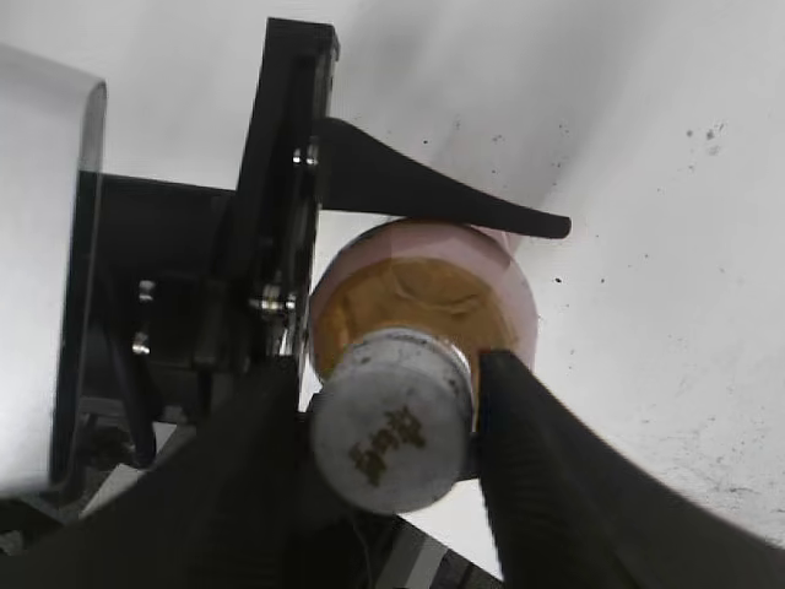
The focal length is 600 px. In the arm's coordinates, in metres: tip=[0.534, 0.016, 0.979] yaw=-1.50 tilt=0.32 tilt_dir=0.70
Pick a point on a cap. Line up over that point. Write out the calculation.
Cap: pixel (393, 431)
Going straight down, the gripper lands at: (389, 398)
Offset right in the picture ≈ 0.003 m
Offset up in the picture ≈ 0.000 m
Picture right, in the arm's axes = (cos(yaw), sin(yaw)) = (cos(-1.50), sin(-1.50)) = (0.071, -0.997)
Picture up, in the arm's axes = (-sin(yaw), cos(yaw)) = (0.997, 0.071)
Move = offset right · picture right + offset up · picture up = 0.003 · (0.071, -0.997) + 0.000 · (0.997, 0.071) = (0.000, -0.003) m
New position = tip + move = (0.534, 0.016) + (0.000, -0.003) = (0.534, 0.013) m
Length of the move = √(0.000² + (-0.003)²) = 0.003 m
Already lined up (within 0.02 m)? 0.003 < 0.02, so yes
